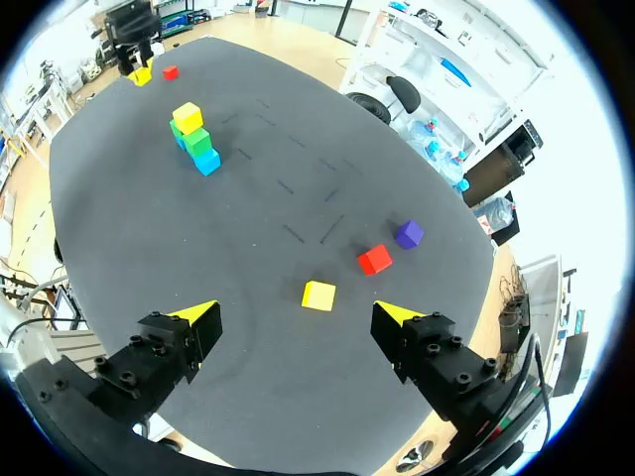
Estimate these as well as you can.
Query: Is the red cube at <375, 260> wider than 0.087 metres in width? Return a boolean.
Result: false
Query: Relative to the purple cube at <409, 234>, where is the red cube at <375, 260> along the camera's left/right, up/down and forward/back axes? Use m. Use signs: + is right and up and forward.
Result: -0.063, -0.033, -0.024
